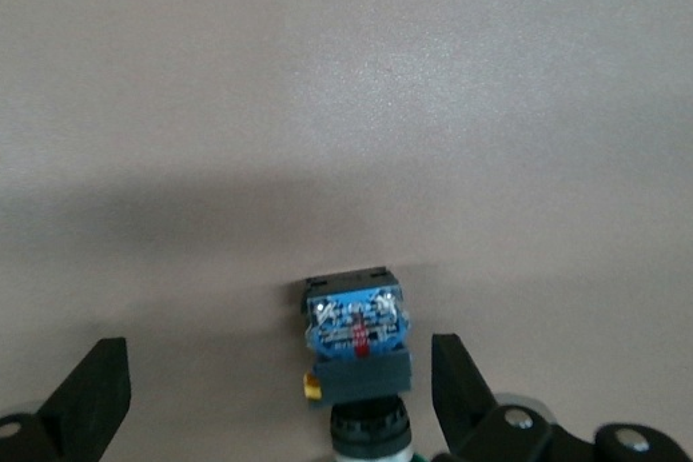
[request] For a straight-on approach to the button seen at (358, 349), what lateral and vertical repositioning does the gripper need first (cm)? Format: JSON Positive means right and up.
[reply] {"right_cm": 2.6, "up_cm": -0.9}
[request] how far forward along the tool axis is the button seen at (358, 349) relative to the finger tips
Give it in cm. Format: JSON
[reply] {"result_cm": 1.4}
